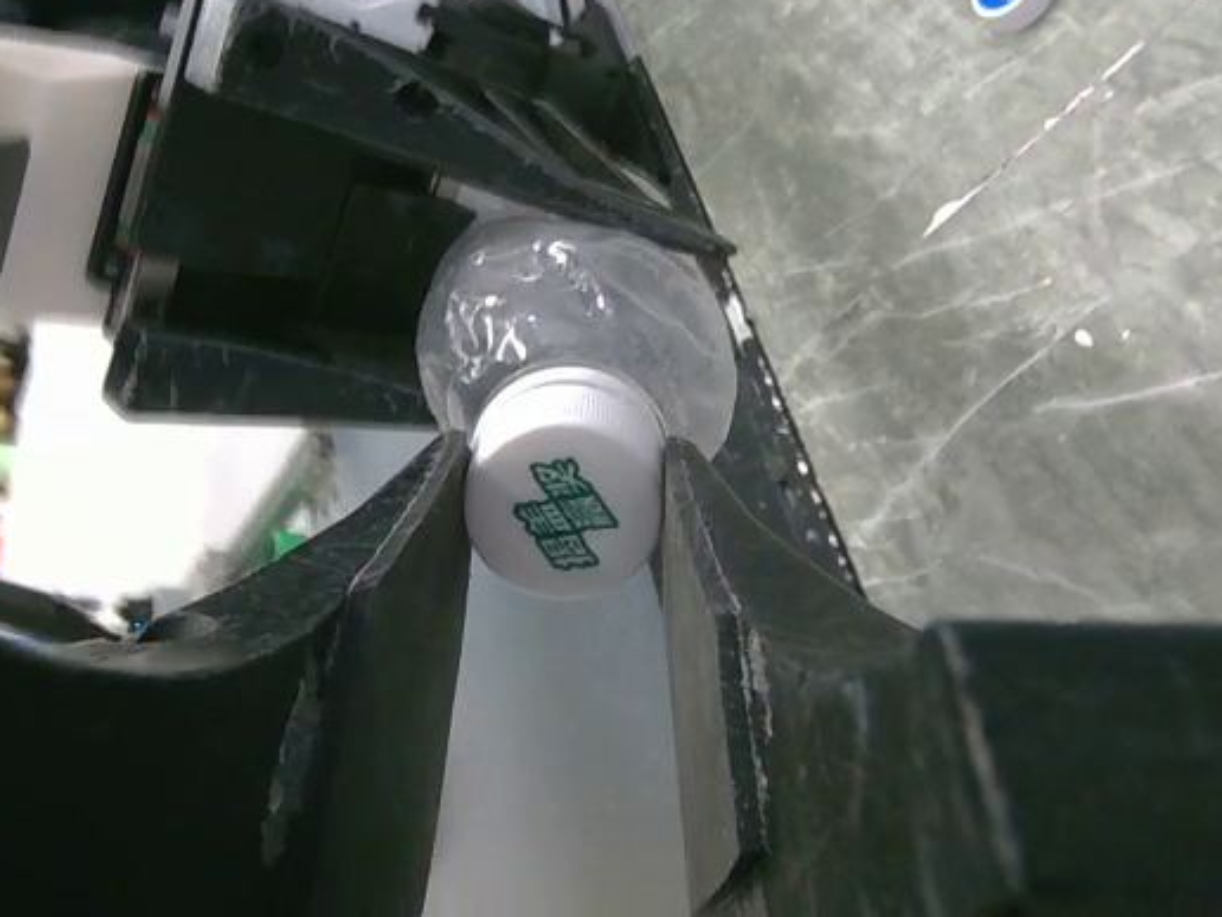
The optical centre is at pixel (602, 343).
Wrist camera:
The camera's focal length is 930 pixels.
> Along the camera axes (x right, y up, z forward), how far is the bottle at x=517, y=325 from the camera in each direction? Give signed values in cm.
[-1.6, 0.3, 18.0]
